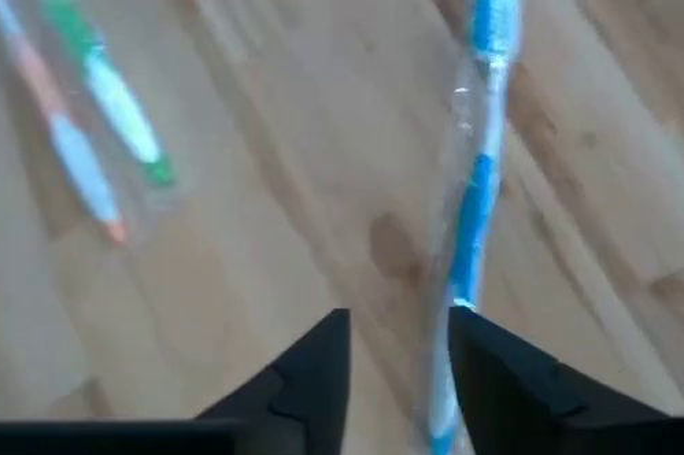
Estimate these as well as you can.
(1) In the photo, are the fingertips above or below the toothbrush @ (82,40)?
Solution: below
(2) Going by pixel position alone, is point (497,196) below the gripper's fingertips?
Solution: no
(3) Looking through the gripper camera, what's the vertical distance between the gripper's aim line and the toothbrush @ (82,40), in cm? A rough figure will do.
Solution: 7 up
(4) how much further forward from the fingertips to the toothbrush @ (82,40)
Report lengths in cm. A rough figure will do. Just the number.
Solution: 15
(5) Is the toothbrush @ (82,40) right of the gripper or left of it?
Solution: left
